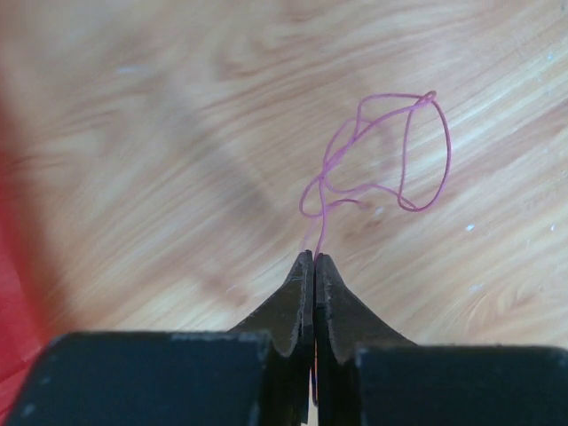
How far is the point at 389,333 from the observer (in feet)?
0.249

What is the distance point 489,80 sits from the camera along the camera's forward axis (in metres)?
0.169

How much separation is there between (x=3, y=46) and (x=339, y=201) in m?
0.161

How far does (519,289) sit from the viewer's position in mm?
214

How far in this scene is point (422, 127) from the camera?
17.9 centimetres

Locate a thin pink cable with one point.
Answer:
[448,155]

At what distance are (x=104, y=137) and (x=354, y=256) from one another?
13.7 centimetres

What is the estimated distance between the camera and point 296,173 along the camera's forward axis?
19.0 centimetres

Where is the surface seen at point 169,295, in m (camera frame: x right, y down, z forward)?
(-0.063, 0.046, 0.220)

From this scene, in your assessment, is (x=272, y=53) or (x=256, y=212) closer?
(x=272, y=53)

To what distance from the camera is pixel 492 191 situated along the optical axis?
0.623 ft

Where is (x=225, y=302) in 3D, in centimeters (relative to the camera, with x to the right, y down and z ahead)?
(-3.2, 5.1, 22.1)

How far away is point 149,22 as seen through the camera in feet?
0.543

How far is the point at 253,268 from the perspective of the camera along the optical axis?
0.695ft

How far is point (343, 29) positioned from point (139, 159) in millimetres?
111

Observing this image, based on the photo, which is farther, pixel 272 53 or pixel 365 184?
pixel 365 184

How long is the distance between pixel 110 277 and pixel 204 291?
0.051 m

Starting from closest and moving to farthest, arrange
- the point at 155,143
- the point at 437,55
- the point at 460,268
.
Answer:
the point at 437,55, the point at 155,143, the point at 460,268
